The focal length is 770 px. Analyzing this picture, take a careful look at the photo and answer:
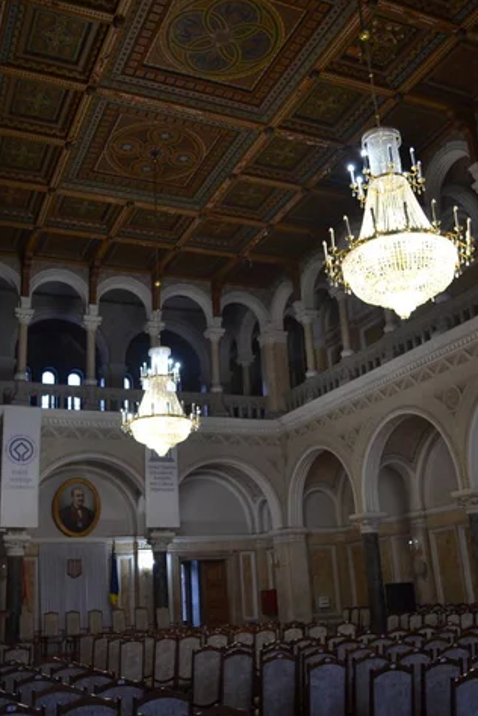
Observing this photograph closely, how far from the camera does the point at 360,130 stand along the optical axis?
15.4 metres

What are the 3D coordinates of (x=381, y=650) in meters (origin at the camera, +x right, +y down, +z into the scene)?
(1.56, 3.20, 8.50)

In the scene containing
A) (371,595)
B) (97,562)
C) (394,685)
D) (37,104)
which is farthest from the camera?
(97,562)

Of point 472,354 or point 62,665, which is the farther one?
point 472,354

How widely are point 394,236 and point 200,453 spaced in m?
12.8

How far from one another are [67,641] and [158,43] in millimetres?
12580

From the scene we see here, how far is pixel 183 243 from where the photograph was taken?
19.6m

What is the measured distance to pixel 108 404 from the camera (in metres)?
19.7

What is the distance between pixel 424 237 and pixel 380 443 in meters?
9.66

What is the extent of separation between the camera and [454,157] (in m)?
15.9

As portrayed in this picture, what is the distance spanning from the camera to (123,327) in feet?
75.5

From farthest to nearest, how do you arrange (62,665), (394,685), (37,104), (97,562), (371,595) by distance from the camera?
(97,562) → (371,595) → (37,104) → (62,665) → (394,685)

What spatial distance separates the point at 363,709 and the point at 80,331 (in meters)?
17.4

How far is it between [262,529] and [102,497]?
4.85 meters

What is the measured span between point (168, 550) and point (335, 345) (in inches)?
292

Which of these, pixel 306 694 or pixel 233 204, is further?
pixel 233 204

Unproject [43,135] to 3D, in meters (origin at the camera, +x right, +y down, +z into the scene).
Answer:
(-3.74, -4.26, 14.68)

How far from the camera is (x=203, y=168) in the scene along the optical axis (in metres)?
16.5

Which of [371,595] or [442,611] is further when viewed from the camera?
[371,595]

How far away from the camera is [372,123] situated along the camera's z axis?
50.1 ft

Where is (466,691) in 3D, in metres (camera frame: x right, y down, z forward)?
(1.60, 2.35, 5.48)

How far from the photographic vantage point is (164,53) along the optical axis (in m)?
12.8

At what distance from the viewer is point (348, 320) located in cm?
1991
